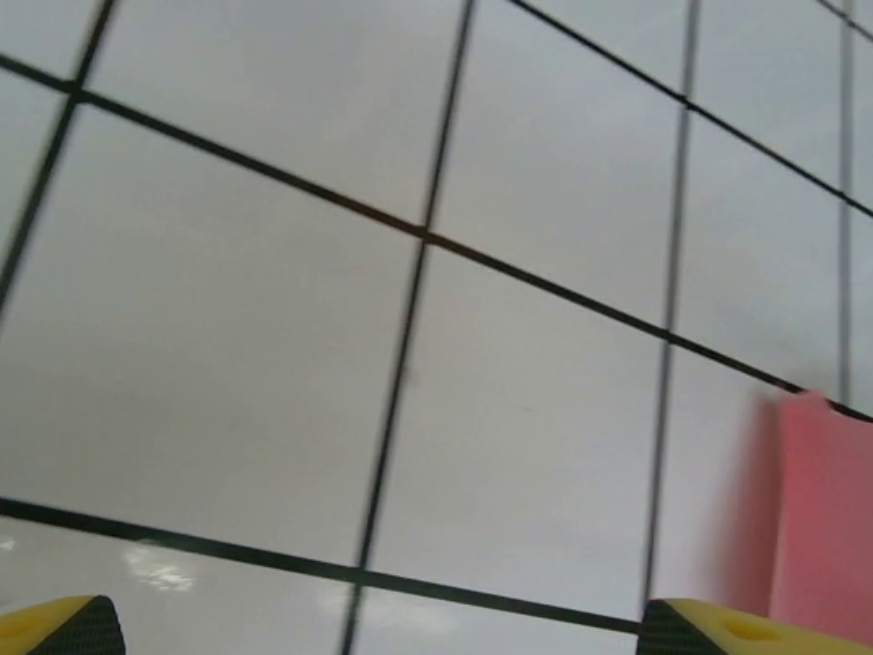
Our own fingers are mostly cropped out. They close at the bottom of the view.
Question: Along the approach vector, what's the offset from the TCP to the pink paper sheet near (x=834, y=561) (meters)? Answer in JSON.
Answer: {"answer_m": 0.120}

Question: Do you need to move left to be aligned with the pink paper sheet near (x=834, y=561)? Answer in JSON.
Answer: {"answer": false}

